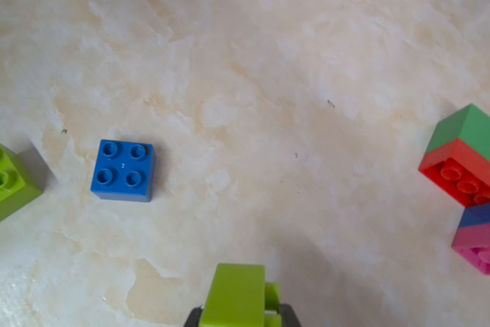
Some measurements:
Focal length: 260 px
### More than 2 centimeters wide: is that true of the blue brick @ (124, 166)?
yes

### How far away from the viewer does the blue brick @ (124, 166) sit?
16.3 centimeters

